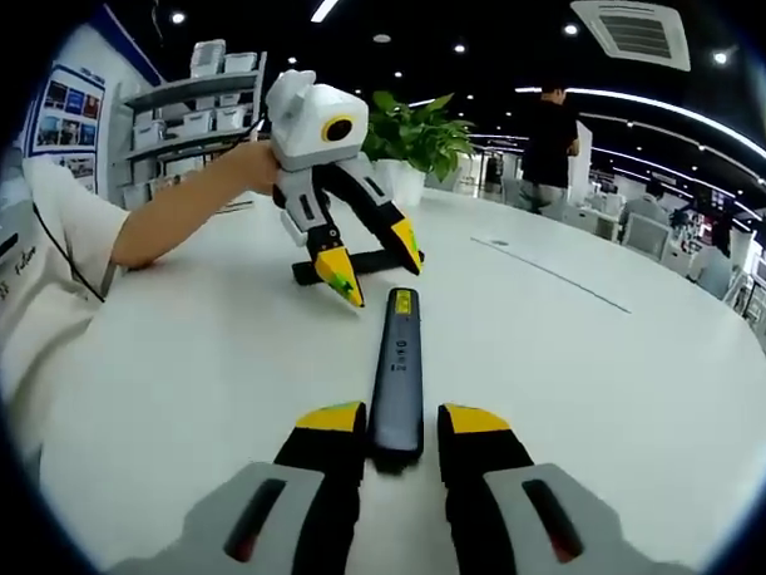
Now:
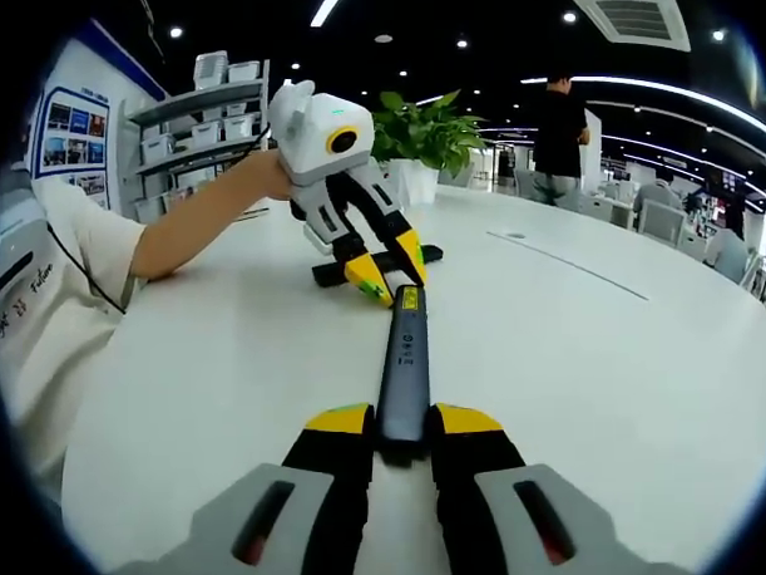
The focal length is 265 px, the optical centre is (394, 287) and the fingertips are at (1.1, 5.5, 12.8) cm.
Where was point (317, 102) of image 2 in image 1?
[317, 90]
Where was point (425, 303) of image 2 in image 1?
[419, 307]
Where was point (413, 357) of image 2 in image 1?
[406, 363]
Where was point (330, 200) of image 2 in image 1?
[313, 190]
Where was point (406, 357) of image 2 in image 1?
[399, 363]
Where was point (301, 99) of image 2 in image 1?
[301, 86]
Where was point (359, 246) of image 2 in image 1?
[334, 238]
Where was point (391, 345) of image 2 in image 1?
[384, 351]
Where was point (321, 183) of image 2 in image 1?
[308, 173]
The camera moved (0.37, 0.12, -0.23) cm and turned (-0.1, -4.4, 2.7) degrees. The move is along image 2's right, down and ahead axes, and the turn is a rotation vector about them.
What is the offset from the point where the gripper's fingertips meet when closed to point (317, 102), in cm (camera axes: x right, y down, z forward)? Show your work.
Match in image 1: (317, 90)
Lens distortion: too large to triangulate
Depth by eye: about 14.9 cm
Right of the camera: about -5.5 cm
Down from the camera: about -13.3 cm
Offset = (right, down, depth) - fingertips = (-5.5, -13.3, 14.9) - (1.1, 5.5, 12.8) = (-6.6, -18.8, 2.1) cm
Between the fingers? no
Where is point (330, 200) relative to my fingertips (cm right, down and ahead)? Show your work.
Match in image 1: (313, 190)
Lens distortion: small
Corrected for the turn = (313, 190) rotated by (0.1, 4.4, -2.7) degrees = (330, 195)
Disparity in y = 195 - 200 = -5 px, too small to triangulate
Depth by eye: about 21.1 cm
Right of the camera: about -5.5 cm
Down from the camera: about -7.4 cm
Offset = (right, down, depth) - fingertips = (-5.5, -7.4, 21.1) - (1.1, 5.5, 12.8) = (-6.6, -12.9, 8.3) cm
Between the fingers? no
